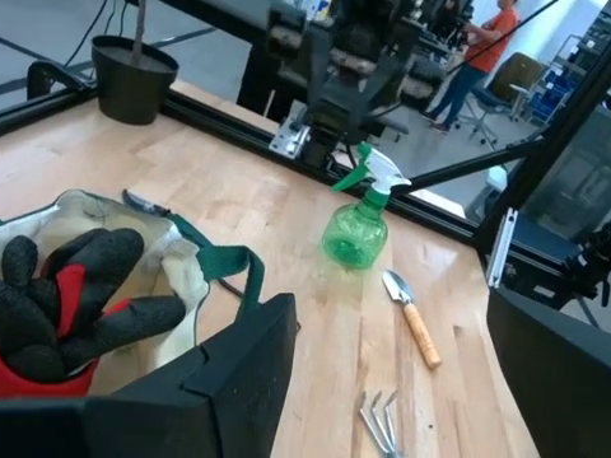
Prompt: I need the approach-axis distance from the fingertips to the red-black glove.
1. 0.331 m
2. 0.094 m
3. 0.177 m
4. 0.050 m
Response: 2.

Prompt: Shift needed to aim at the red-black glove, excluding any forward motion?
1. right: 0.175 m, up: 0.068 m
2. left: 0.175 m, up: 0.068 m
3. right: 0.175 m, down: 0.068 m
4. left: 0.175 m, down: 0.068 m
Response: 4.

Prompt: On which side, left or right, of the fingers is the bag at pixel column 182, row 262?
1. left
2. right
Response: 1.

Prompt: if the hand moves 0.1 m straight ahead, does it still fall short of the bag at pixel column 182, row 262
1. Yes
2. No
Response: 1.

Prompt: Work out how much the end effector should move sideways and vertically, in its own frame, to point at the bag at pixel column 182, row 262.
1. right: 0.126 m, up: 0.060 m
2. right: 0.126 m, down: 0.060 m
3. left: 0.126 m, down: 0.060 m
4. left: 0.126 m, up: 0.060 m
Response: 3.

